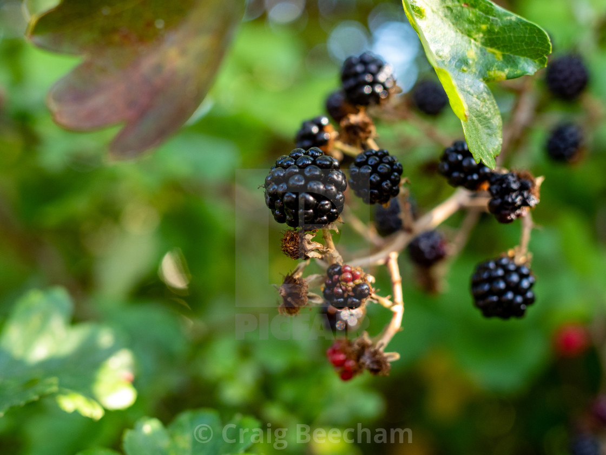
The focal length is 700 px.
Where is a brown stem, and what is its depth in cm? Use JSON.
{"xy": [418, 228], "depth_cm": 18.0}
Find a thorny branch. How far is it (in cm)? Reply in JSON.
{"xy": [395, 303], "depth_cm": 16.2}
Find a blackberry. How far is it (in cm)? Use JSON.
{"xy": [305, 189], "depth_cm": 14.3}
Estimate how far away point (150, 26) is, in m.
0.196
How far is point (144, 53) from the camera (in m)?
0.197
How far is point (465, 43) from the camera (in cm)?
14.8
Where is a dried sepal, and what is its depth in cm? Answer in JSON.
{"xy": [301, 245], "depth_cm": 14.7}
